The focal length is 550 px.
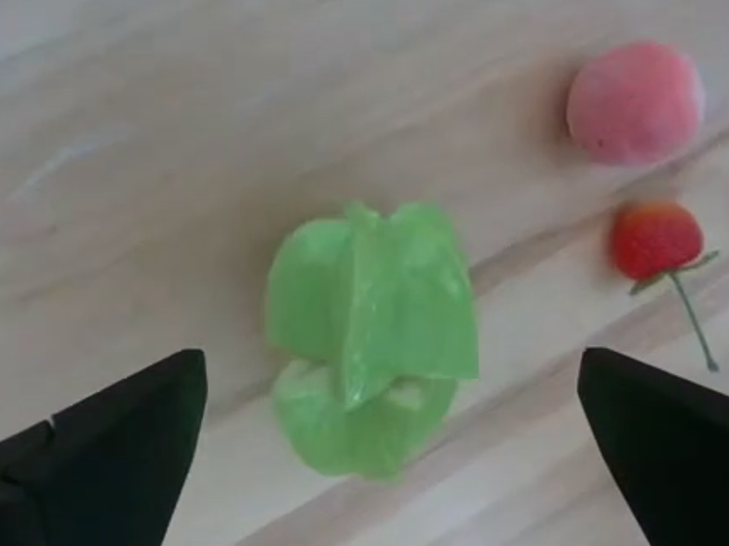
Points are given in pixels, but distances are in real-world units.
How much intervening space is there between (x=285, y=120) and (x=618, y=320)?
0.14 meters

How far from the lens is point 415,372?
0.12 meters

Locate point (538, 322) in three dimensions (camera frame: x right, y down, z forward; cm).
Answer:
(5.7, 1.6, 18.2)

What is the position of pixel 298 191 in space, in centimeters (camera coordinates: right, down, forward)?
(-1.7, -2.0, 13.7)

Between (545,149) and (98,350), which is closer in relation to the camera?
(98,350)

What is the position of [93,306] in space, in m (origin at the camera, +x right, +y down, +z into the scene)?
(-0.064, 0.008, 0.126)

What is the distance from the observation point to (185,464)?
0.312 feet

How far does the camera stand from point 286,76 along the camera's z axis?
0.13m

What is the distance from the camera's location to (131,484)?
0.08 m

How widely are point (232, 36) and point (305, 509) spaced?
0.445 ft

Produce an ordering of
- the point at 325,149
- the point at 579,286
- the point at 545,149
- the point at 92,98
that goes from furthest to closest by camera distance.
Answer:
the point at 579,286, the point at 545,149, the point at 325,149, the point at 92,98

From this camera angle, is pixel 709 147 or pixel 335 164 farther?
pixel 709 147

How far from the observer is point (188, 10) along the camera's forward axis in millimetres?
116

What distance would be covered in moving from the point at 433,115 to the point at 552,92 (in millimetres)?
38

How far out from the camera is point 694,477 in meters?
0.08

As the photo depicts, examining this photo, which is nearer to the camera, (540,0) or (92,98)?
(92,98)

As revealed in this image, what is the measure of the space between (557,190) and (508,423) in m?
0.08

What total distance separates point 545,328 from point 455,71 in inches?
3.51

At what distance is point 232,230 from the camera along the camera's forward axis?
0.439 feet

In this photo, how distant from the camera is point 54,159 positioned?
114 millimetres

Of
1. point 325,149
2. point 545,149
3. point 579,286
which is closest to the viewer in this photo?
point 325,149

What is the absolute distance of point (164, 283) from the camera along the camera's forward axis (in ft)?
0.43
